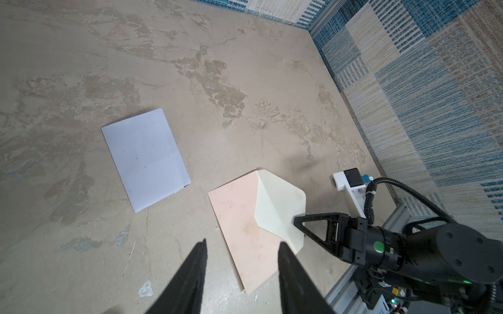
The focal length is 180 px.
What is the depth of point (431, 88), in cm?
52.3
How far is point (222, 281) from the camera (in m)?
0.272
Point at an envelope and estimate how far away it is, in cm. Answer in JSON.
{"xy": [239, 217], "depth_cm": 31.9}
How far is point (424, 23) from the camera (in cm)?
51.1
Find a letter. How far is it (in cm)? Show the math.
Pixel: (147, 160)
Opposite edges: (130, 117), (163, 198)
Span in the image = sqrt((163 - 130)^2 + (198 - 117)^2) = 87 px
Physical span: about 12.8 cm
Depth = focal length * physical span / span in the image = 180 * 12.8 / 87 = 26.5 cm
